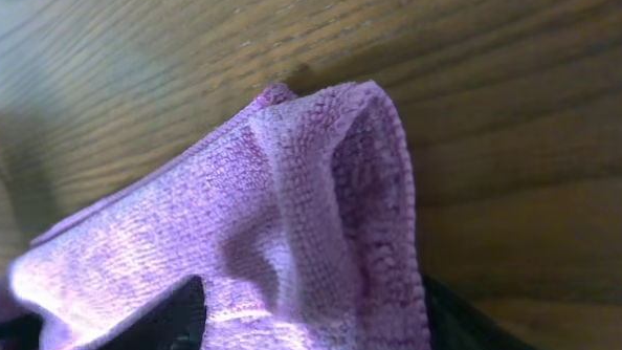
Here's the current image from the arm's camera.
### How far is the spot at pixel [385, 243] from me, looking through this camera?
It's roughly 86 mm from the lens.

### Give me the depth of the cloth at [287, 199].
It's about 85 mm away.

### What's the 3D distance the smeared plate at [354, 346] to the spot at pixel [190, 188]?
I can't see the smeared plate here.

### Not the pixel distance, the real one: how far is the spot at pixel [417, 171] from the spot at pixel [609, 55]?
About 48 mm, straight-line.

